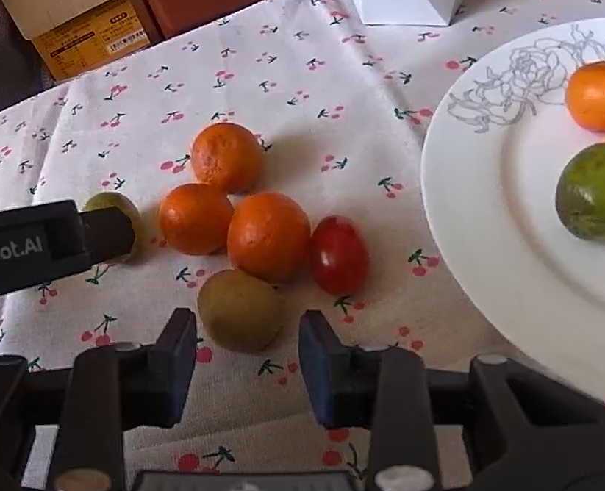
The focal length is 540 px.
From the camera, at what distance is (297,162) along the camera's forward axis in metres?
0.24

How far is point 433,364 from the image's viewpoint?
0.528 feet

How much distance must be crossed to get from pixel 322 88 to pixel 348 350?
19.6cm

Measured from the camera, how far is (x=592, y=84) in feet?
0.59

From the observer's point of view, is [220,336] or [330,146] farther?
[330,146]

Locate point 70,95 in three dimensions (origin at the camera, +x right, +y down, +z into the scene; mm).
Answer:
(-160, -103, 345)

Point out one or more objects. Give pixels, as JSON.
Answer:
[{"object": "green fruit", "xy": [112, 201]}]

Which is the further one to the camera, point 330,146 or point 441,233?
point 330,146

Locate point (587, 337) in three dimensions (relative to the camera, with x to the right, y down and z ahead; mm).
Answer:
(81, 27, 139)

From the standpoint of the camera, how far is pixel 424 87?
9.70 inches

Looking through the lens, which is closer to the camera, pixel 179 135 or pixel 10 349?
pixel 10 349

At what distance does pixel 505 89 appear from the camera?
21.7cm

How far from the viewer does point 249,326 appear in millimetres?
169

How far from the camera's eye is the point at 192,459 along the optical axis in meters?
0.16

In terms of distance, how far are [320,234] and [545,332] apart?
81 mm

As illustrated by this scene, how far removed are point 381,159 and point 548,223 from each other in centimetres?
7.7

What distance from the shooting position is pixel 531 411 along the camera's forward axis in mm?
80

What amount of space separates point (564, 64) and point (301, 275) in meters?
0.15
